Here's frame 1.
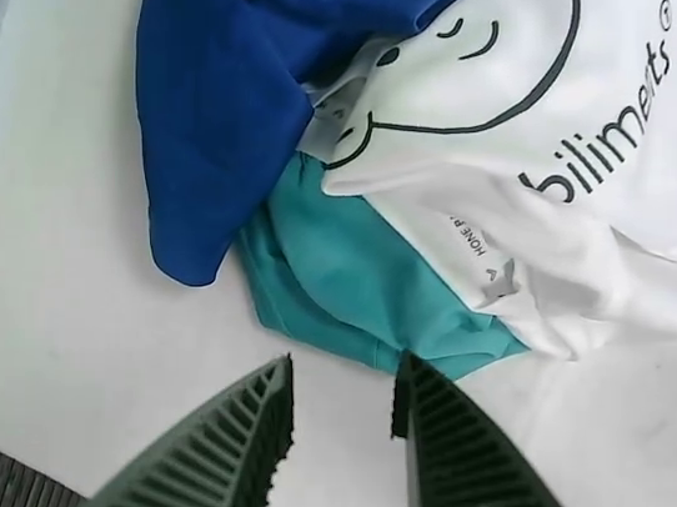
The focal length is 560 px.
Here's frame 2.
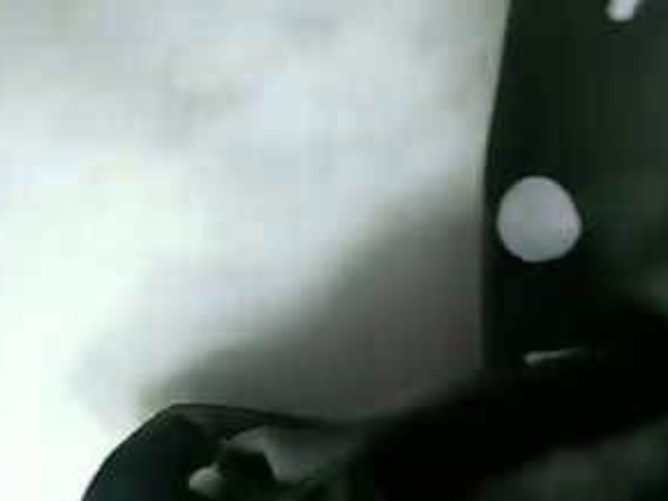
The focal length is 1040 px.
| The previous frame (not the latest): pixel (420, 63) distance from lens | 20cm |
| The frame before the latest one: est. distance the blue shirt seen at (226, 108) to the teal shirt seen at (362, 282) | 10cm |
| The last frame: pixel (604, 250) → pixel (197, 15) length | 6cm |
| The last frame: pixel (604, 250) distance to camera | 12cm |
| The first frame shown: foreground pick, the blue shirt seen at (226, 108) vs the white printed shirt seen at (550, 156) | the white printed shirt |
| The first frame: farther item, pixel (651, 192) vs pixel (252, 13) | pixel (252, 13) |
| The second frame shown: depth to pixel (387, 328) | 15cm |
